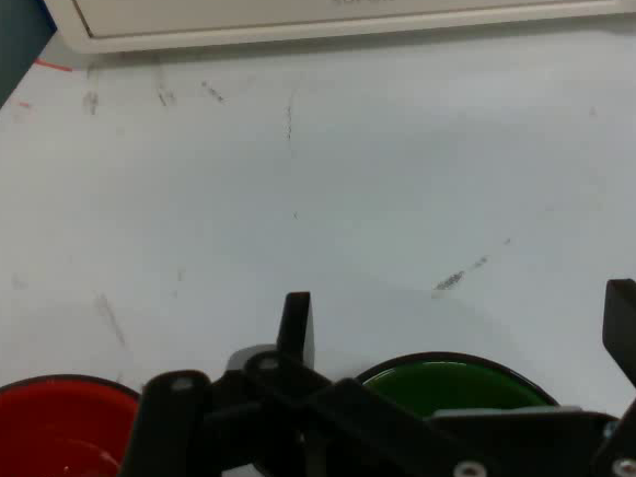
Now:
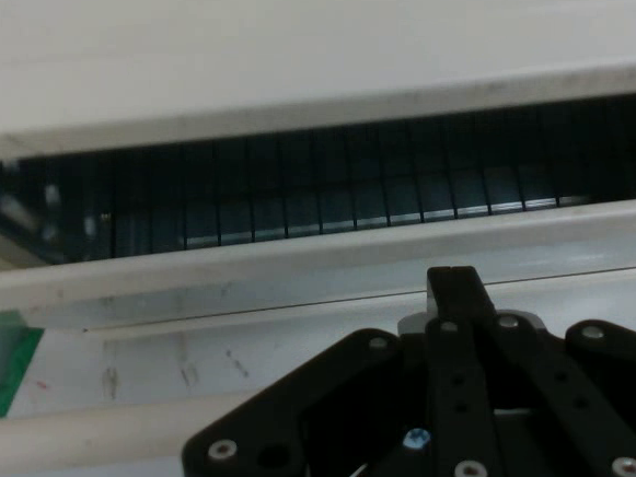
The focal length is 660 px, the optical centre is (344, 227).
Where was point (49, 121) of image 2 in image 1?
out of view
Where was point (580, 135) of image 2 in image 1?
out of view
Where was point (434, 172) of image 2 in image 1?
out of view
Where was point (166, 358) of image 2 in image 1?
[145, 86]
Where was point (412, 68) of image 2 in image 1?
out of view
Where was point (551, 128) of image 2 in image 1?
out of view
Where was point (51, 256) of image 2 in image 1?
out of view
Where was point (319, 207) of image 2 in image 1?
out of view
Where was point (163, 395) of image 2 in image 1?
[141, 112]
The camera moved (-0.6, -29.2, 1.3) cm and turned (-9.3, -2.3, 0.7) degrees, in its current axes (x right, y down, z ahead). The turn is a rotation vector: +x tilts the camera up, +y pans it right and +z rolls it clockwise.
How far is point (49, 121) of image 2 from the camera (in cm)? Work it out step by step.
Match in image 1: out of view, so can't triangulate
Depth by eye ≈ 19.1 cm
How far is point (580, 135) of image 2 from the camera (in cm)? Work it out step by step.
Match in image 1: out of view, so can't triangulate
Depth by eye ≈ 50.6 cm
